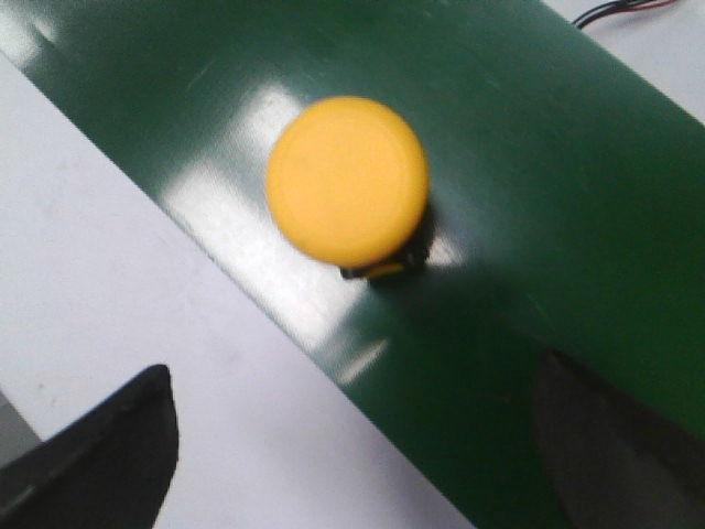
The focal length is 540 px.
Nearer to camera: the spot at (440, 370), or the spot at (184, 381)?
The spot at (440, 370)
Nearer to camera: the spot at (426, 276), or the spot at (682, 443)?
The spot at (682, 443)
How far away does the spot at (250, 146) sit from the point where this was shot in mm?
199 millimetres
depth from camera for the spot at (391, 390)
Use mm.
188 millimetres
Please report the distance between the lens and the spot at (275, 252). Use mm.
196 millimetres
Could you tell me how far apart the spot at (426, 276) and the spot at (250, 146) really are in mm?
80 millimetres
